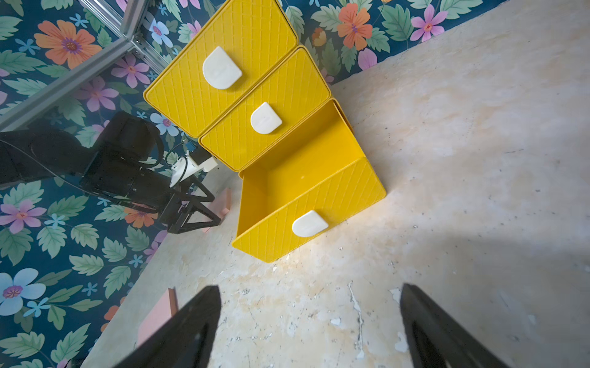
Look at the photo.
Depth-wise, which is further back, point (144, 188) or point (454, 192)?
Point (144, 188).
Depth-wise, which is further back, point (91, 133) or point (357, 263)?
Point (91, 133).
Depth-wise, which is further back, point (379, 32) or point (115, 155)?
Point (379, 32).
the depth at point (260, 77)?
0.256 metres.
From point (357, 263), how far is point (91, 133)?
0.767 metres.
